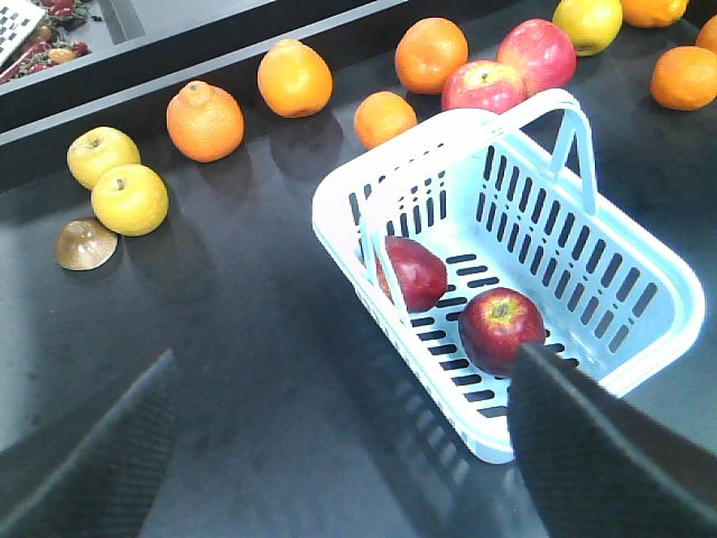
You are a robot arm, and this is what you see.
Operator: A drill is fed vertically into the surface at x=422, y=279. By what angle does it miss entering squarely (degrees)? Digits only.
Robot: 49
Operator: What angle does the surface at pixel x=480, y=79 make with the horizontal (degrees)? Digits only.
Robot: 10
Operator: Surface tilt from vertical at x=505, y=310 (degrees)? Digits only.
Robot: 82
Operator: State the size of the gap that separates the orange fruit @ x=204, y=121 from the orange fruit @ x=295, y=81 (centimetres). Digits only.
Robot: 3
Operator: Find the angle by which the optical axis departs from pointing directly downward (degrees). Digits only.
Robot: 33
